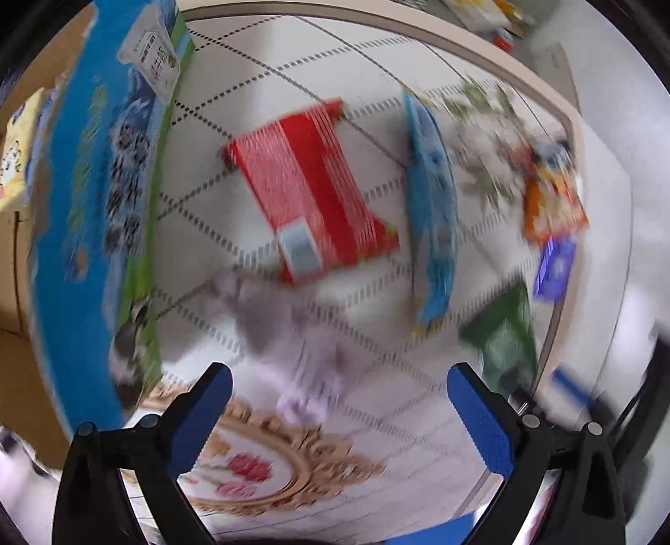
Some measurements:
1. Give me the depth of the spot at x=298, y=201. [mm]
approximately 140 mm
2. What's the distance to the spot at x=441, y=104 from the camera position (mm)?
approximately 145 mm
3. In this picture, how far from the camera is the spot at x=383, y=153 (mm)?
approximately 145 mm
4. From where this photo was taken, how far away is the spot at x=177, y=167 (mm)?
approximately 123 mm
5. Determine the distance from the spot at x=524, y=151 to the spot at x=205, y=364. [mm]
approximately 287 mm
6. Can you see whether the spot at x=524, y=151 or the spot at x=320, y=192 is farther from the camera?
the spot at x=524, y=151
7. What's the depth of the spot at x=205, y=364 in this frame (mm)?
approximately 148 mm
